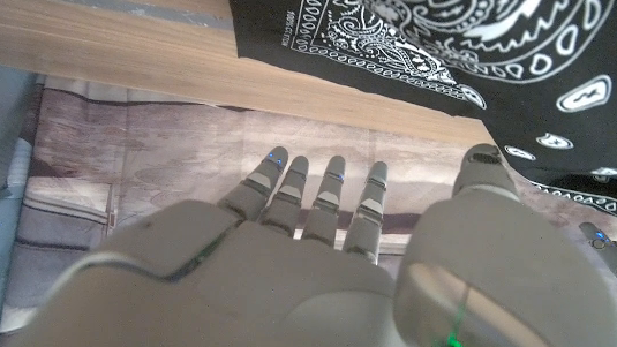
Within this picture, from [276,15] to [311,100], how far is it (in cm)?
18.4

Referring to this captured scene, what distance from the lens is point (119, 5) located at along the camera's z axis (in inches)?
9.30

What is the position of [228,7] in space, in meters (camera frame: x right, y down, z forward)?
(-0.060, -0.118, 0.208)

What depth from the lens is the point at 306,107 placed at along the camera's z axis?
16.66 inches

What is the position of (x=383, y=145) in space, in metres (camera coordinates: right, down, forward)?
(0.145, -0.049, 0.480)

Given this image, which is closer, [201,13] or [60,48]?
[201,13]

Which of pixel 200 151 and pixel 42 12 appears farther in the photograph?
pixel 200 151

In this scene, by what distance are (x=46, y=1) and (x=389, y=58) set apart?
304mm

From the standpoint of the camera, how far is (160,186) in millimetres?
504

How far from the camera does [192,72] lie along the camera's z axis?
0.357m

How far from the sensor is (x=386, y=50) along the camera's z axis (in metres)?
0.215

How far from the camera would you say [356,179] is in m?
0.474

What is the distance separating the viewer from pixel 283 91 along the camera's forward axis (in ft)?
1.206

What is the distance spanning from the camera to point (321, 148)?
482 mm

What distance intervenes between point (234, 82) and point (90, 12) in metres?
0.148

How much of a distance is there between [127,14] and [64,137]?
1.227 ft

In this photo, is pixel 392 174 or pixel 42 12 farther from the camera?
pixel 392 174
